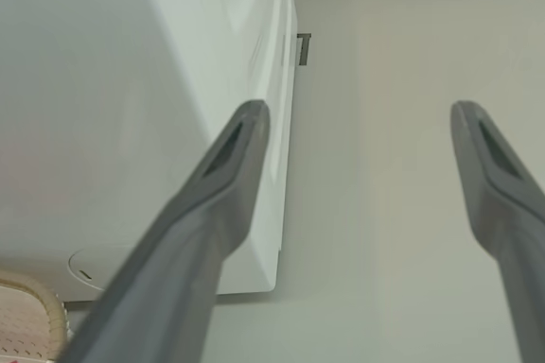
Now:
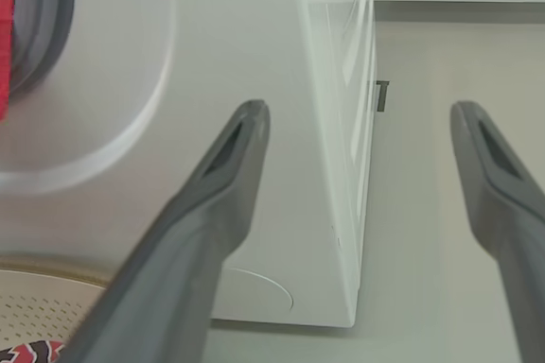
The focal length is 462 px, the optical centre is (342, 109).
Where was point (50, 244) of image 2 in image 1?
out of view
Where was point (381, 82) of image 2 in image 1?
[302, 35]
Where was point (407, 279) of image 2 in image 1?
[332, 236]
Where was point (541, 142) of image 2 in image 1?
[465, 85]
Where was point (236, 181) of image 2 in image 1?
on the gripper
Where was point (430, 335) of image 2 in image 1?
[356, 290]
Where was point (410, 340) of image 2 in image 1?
[335, 298]
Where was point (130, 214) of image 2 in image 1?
out of view
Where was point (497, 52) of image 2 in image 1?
out of view
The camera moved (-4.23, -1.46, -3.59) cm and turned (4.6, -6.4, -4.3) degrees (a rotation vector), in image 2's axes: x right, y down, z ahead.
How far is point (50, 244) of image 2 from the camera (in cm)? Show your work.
In image 1: out of view, so can't triangulate
Estimated depth ~ 40.0 cm
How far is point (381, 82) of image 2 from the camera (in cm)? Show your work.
In image 1: (302, 35)
Lens distortion: small
Without the rotation = (302, 35) rotated by (-4.6, 6.4, 4.3) degrees = (358, 72)
Disparity in x = 358 - 381 = -23 px
Pixels from centre = 358 - 342 = 16 px
Depth = (focal length * move right - pixels from centre * move ahead) / disparity = (462 * (-4.23) - 16 * (-3.59)) / (-23) = (-1954.26 - (-57.44)) / (-23) = -1896.82 / (-23) = 82.5 cm
